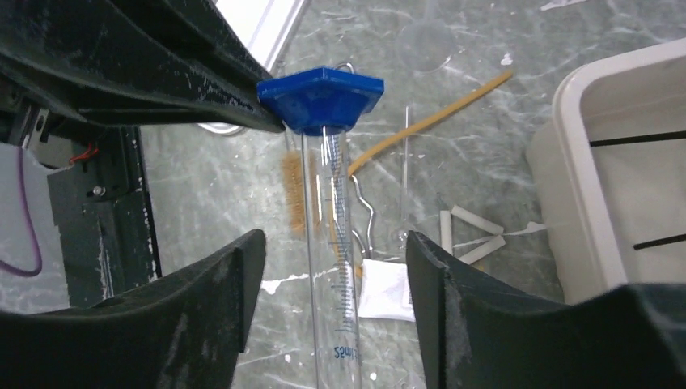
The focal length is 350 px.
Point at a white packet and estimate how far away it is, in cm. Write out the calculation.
Pixel: (384, 296)
Edge pixels: (386, 317), (390, 262)
Size in the image = √((390 - 386)² + (317 - 262)²) = 55 px
Real size ≈ 5.6 cm
Depth = focal length × real size / size in the image = 350 × 5.6 / 55 = 35.6 cm
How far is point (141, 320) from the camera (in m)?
0.06
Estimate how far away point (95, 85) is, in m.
0.08
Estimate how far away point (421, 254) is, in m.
0.11
